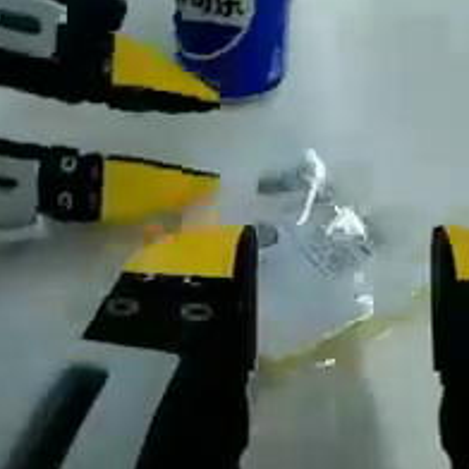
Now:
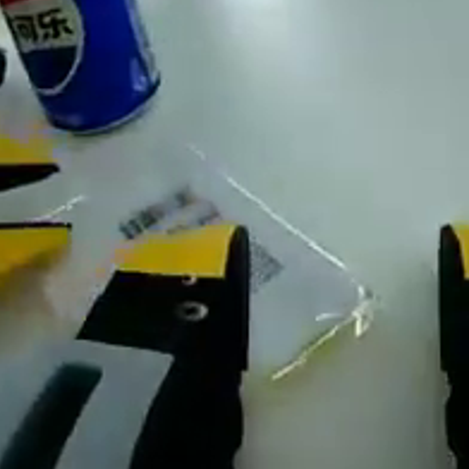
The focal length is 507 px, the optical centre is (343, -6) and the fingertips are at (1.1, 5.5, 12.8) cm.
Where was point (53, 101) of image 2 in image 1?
[200, 65]
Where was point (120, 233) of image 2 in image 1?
[255, 192]
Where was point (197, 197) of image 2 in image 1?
[309, 180]
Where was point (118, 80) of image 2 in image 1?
[260, 64]
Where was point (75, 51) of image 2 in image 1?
[239, 31]
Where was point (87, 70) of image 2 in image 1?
[241, 49]
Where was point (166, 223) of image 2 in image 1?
[292, 195]
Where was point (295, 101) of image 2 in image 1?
[383, 125]
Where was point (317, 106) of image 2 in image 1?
[397, 132]
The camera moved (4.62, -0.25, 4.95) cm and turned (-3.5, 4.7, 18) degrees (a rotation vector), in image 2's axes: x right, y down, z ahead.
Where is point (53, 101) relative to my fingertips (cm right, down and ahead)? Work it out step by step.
Match in image 1: (200, 65)
Lens distortion: too large to triangulate
Estimated depth ≈ 19.7 cm
Right of the camera ≈ -13.0 cm
Down from the camera ≈ 4.8 cm
From the fingertips = (right, down, depth) - fingertips = (-13.0, 4.8, 19.7) - (1.1, 5.5, 12.8) = (-14.1, -0.7, 6.9) cm
Between the fingers? no
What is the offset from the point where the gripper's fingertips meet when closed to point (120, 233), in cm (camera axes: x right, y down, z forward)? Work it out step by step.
Match in image 1: (255, 192)
Lens distortion: too large to triangulate
Estimated depth ≈ 14.3 cm
Right of the camera ≈ -7.4 cm
Down from the camera ≈ 8.0 cm
From the fingertips = (right, down, depth) - fingertips = (-7.4, 8.0, 14.3) - (1.1, 5.5, 12.8) = (-8.5, 2.5, 1.5) cm
Between the fingers? no
